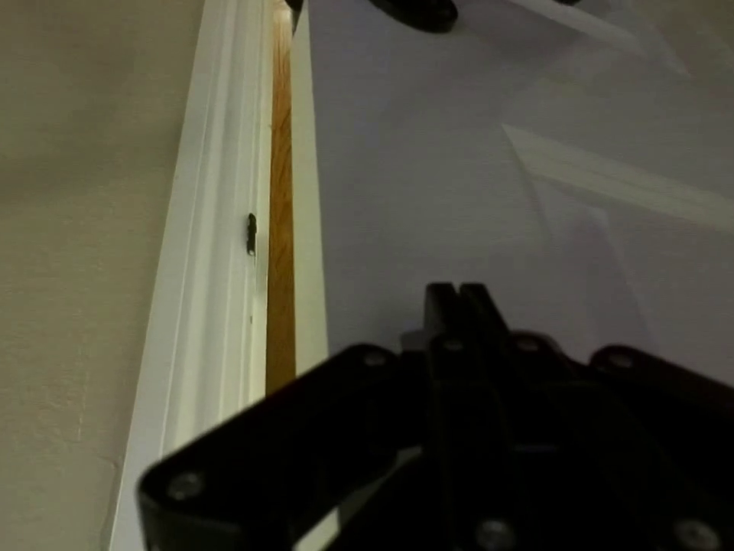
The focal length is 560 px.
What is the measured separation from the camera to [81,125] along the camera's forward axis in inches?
20.34

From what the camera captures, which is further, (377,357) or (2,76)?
(2,76)

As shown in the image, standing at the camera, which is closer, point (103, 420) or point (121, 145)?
point (103, 420)

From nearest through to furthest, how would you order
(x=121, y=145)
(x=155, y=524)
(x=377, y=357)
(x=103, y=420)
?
(x=155, y=524)
(x=377, y=357)
(x=103, y=420)
(x=121, y=145)

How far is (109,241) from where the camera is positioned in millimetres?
442

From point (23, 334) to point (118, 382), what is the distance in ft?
0.26

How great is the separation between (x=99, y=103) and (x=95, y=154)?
2.93 inches

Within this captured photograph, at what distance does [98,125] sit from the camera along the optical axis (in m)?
0.52

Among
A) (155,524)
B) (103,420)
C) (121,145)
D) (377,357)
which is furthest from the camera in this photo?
(121,145)

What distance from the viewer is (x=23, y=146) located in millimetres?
492

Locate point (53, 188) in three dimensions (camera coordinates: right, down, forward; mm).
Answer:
(-264, -73, 467)

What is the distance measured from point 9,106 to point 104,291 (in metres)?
0.25

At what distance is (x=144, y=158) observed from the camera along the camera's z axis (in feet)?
1.65

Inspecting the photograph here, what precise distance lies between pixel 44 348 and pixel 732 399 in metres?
0.40

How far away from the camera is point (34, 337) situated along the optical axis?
39.0 centimetres

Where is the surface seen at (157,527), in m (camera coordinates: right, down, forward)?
(-0.029, 0.035, 0.077)

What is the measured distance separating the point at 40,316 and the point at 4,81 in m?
0.29

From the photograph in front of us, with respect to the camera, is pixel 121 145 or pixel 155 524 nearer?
pixel 155 524

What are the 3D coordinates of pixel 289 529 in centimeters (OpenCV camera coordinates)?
(-1.2, 4.0, 8.9)

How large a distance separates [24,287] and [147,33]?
0.35 m

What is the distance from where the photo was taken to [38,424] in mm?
358

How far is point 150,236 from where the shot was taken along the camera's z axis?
451 millimetres

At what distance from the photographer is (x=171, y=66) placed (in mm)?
590
